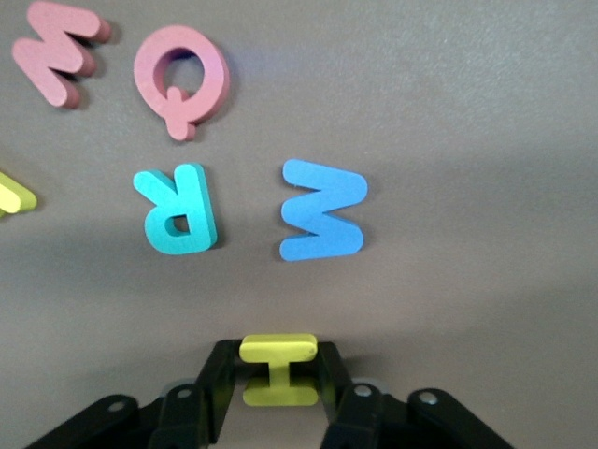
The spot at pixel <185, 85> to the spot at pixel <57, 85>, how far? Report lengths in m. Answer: 0.046 metres
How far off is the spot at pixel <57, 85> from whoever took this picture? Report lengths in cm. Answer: 13.1 centimetres
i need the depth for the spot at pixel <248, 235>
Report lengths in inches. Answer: 5.7 inches
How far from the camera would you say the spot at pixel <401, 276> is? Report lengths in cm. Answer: 14.6 centimetres
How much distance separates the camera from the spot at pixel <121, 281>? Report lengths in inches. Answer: 6.0 inches
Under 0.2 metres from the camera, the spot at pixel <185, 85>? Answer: Yes
